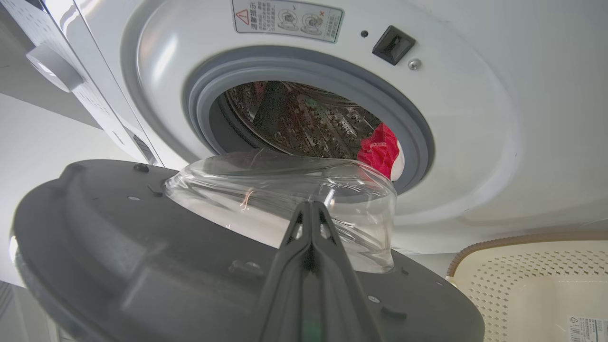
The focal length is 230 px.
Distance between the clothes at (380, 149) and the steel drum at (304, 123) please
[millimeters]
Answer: Looks like 363 millimetres.
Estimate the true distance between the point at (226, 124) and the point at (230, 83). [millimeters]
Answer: Approximately 171 millimetres.
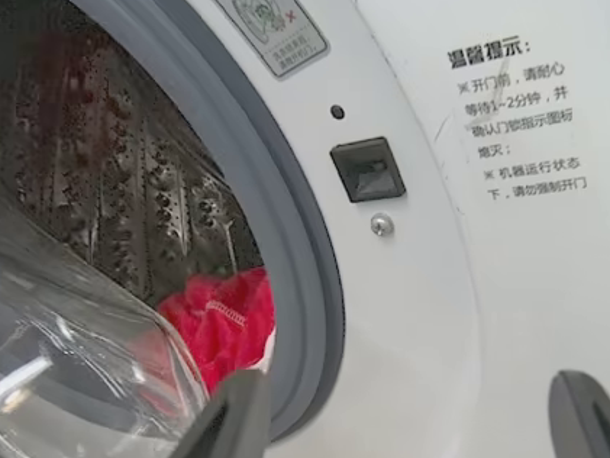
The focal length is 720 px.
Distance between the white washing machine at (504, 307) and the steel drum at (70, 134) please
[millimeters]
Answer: Looks like 601 millimetres.
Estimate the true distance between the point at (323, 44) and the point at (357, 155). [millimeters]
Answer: Approximately 40 millimetres.
